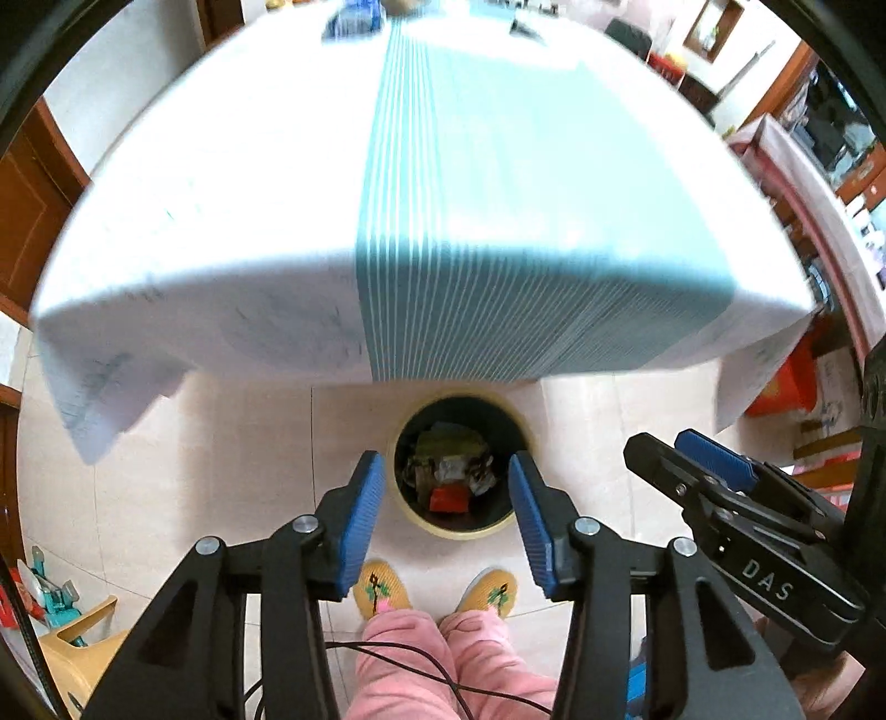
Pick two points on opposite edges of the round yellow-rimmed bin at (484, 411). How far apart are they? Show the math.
Physical size ≈ 23.8 cm
Edges: (435, 535), (477, 389)
Size in pixels = √((477 − 435)² + (535 − 389)²) = 152 px
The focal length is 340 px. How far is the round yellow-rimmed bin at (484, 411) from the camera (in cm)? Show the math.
Distance from the camera = focal length × physical size ÷ size in pixels = 340 × 23.8 ÷ 152 = 53.2 cm
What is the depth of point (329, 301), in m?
0.144
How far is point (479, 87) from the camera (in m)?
0.179
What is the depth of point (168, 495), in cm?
61.9
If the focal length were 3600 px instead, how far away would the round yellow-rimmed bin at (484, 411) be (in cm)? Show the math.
Distance from the camera = focal length × physical size ÷ size in pixels = 3600 × 23.8 ÷ 152 = 563.7 cm
